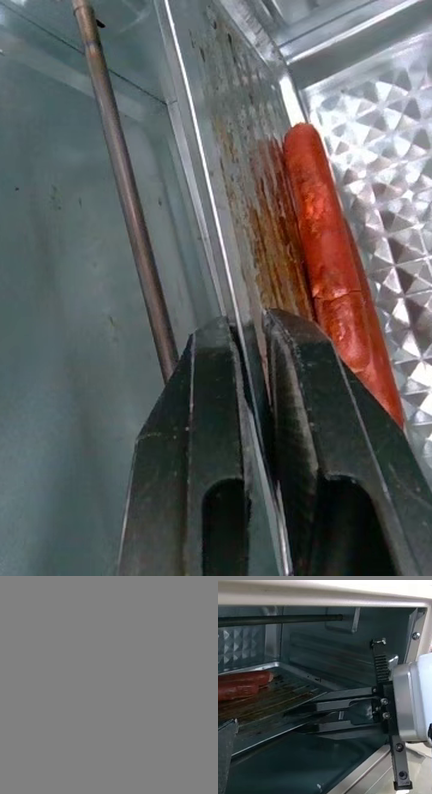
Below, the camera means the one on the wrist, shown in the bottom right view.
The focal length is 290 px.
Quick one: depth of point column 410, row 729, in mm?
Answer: The depth is 171 mm.
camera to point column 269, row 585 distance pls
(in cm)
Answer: Close to 10.8 cm.
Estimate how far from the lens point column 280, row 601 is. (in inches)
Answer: Roughly 4.8 in.
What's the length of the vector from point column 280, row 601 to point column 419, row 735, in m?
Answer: Estimated: 0.109 m.
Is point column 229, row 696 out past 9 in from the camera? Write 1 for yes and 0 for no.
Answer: 1
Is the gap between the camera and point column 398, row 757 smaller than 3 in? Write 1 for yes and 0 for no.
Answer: 0
